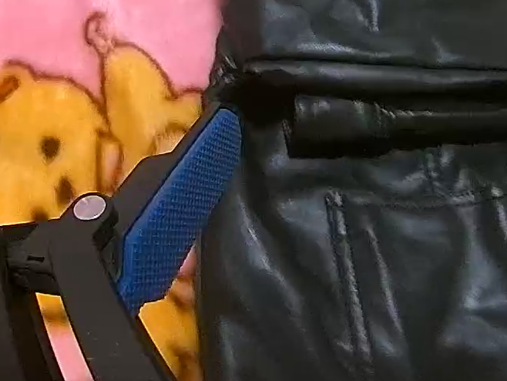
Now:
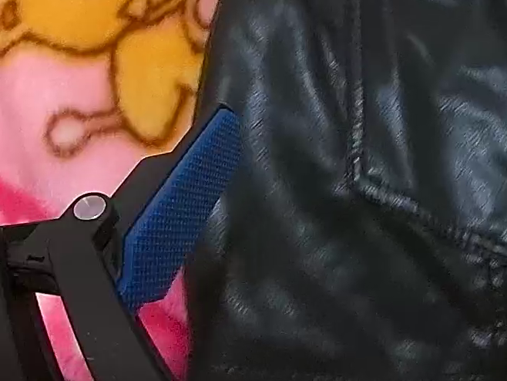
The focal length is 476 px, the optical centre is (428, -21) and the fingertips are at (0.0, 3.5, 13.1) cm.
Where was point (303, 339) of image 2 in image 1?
out of view
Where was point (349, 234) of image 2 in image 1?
out of view
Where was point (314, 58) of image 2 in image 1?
[315, 330]
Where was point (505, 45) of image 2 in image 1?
[501, 274]
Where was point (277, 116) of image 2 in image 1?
out of view
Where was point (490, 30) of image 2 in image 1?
[486, 261]
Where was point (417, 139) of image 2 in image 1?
out of view
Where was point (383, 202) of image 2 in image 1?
out of view
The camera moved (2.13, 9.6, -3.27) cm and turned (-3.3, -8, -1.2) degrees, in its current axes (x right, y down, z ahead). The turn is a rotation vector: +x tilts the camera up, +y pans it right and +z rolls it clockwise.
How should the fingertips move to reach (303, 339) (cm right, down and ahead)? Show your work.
Same point in image 1: out of view, so can't triangulate
Estimated depth ≈ 12.1 cm
Right of the camera ≈ -4.2 cm
Down from the camera ≈ 12.0 cm
Offset = (right, down, depth) - fingertips = (-4.2, 12.0, 12.1) - (0.0, 3.5, 13.1) = (-4.2, 8.5, -1.0) cm
Between the fingers? no
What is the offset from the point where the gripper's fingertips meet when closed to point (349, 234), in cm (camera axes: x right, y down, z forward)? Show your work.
Same point in image 1: out of view, so can't triangulate
Estimated depth ≈ 15.1 cm
Right of the camera ≈ -2.8 cm
Down from the camera ≈ 9.1 cm
Offset = (right, down, depth) - fingertips = (-2.8, 9.1, 15.1) - (0.0, 3.5, 13.1) = (-2.8, 5.6, 2.0) cm
Between the fingers? no
